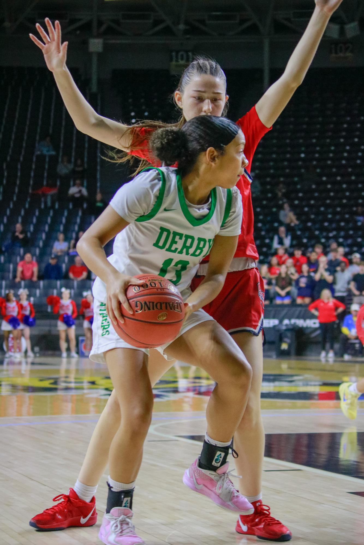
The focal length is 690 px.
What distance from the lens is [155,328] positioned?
2406mm

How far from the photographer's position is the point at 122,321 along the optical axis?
2.39 m

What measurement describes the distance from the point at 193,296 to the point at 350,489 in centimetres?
145

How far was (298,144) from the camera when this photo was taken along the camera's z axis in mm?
20234

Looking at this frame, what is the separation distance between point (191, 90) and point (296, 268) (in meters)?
12.1

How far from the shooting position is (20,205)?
1864 centimetres

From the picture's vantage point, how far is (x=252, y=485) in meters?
2.87

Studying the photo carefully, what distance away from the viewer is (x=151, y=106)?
21297 mm

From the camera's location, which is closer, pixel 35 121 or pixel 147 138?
pixel 147 138

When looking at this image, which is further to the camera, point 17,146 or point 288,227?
point 17,146

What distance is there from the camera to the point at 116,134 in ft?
10.3

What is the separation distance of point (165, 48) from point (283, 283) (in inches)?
463

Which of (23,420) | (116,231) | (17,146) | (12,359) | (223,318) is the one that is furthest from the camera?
(17,146)

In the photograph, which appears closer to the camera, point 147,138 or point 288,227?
point 147,138

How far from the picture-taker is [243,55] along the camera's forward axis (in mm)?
22781

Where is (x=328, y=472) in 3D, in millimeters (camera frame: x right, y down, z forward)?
(808, 1105, 3812)

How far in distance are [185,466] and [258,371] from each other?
134 cm

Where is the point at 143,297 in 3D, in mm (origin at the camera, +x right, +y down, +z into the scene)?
(-132, 86, 2381)

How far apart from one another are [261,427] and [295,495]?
25.7 inches

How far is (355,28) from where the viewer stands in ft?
66.5

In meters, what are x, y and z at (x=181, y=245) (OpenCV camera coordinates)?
(0.00, -0.11, 2.68)

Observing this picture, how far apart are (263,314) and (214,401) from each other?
0.54 m

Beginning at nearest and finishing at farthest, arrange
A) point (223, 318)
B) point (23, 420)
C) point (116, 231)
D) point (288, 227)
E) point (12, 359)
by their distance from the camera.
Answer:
point (116, 231) < point (223, 318) < point (23, 420) < point (12, 359) < point (288, 227)
